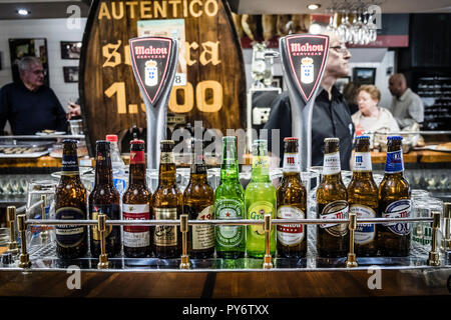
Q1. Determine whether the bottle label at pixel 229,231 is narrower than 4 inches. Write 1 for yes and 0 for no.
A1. 1

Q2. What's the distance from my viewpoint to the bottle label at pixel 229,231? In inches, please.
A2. 50.5 inches.

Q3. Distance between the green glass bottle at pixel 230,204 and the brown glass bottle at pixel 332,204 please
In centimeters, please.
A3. 21.0 centimeters.

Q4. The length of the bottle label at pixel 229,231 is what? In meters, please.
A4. 0.098 meters.

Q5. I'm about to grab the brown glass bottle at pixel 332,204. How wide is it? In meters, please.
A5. 0.062 meters.

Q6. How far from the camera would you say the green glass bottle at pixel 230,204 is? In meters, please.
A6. 1.286 meters.

